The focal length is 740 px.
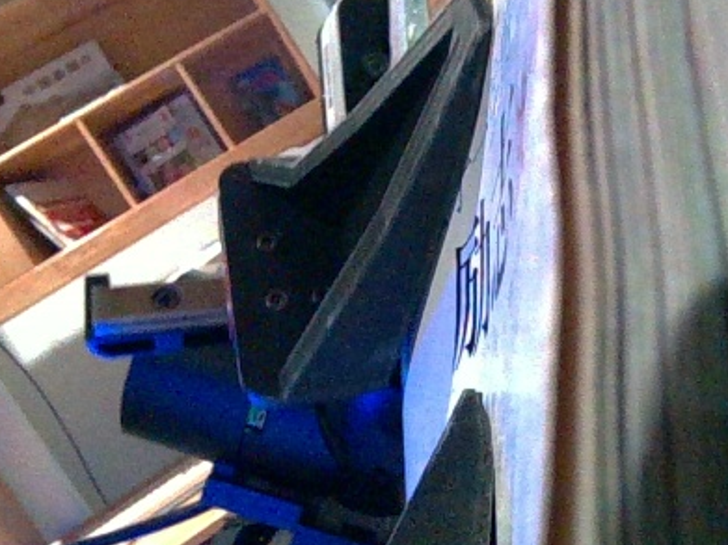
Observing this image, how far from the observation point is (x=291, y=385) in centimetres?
16.2

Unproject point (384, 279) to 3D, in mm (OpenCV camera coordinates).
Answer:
(4, 1, 147)

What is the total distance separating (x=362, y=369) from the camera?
16.4cm

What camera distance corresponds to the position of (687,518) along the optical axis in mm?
62

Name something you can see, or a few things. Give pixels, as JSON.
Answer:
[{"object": "thin paperback", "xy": [518, 170]}]

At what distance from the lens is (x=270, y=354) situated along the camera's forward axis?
16.6cm

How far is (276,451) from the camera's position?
0.747 ft

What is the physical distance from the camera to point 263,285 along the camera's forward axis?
16.8 centimetres

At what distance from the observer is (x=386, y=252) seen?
0.466 ft

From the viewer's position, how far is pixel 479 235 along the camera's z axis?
0.349ft

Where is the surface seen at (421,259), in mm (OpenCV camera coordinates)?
(11, -3, 143)
